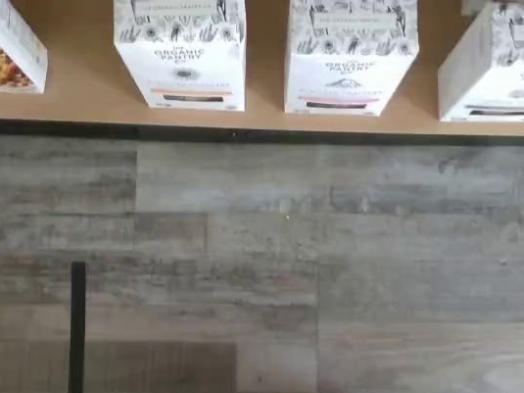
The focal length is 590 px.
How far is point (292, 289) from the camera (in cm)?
78.6
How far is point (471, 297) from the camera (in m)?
0.786
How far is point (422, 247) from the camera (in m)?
0.794
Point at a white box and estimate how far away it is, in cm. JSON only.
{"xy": [182, 48], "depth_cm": 56.9}
